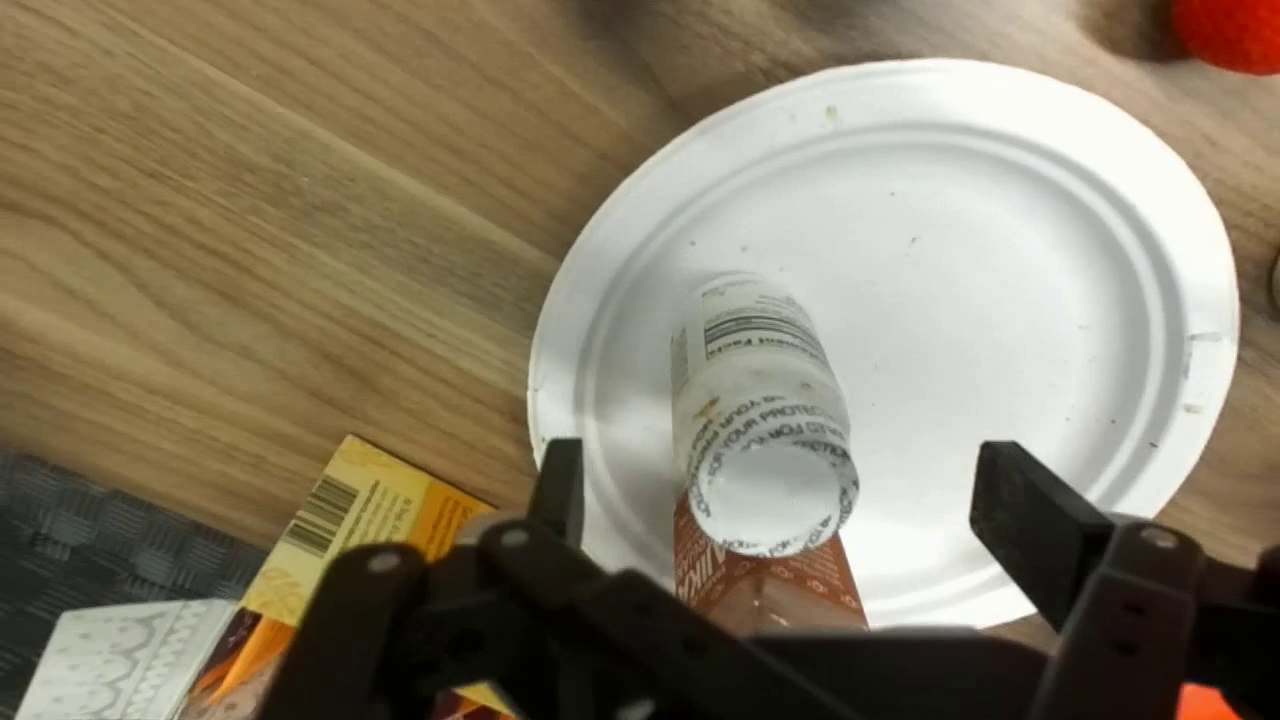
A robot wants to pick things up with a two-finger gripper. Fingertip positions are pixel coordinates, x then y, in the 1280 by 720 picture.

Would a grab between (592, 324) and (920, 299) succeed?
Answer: No

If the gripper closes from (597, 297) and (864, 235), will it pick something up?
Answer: No

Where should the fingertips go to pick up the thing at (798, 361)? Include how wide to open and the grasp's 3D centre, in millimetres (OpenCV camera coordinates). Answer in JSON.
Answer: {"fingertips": [[639, 442], [881, 396]], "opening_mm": 65, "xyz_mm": [30, 15, 195]}

